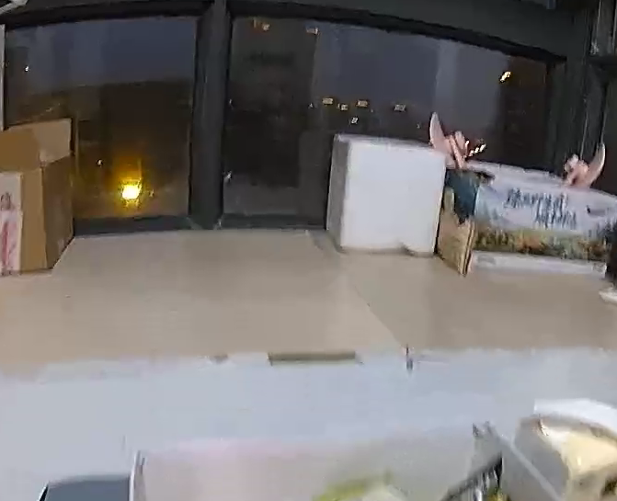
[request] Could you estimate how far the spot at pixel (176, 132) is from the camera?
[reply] I'd estimate 1.001 meters.
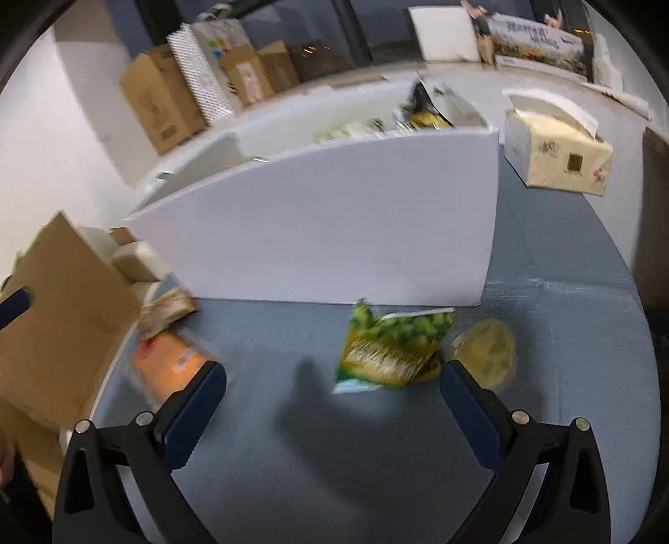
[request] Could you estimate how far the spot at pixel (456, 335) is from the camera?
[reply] I'd estimate 0.148 meters.
